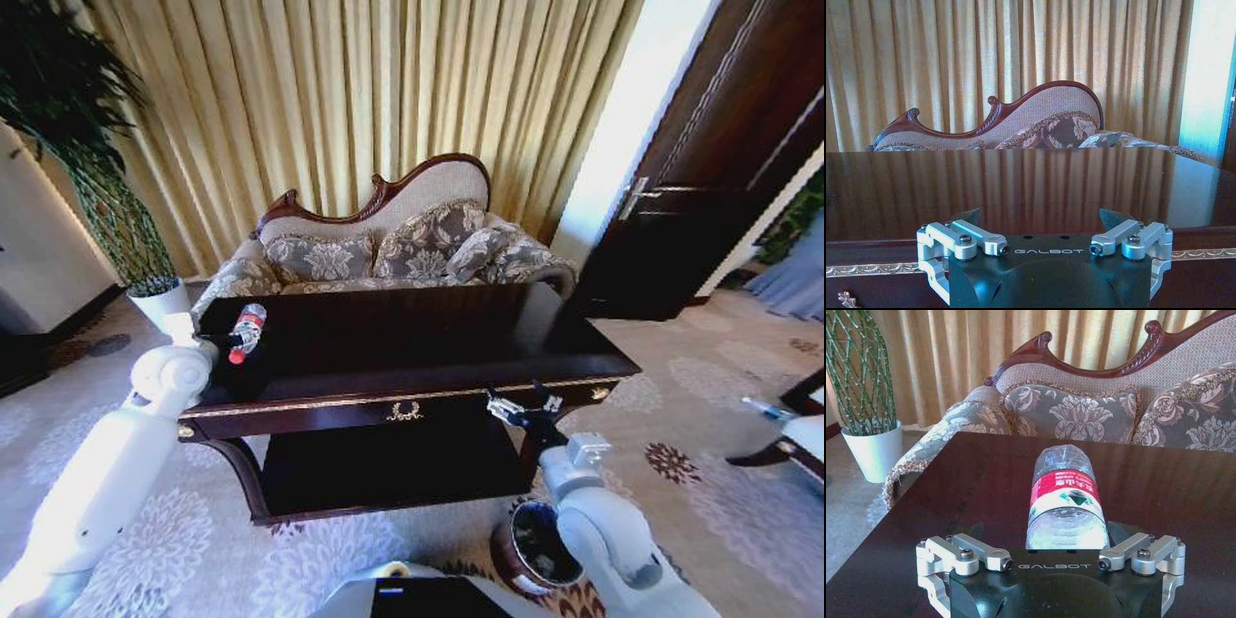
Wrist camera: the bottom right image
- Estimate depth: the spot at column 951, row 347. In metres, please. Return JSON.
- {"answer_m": 2.00}
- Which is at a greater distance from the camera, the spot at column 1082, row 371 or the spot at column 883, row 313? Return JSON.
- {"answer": "spot at column 883, row 313"}
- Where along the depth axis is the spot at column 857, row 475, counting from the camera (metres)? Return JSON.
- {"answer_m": 1.79}
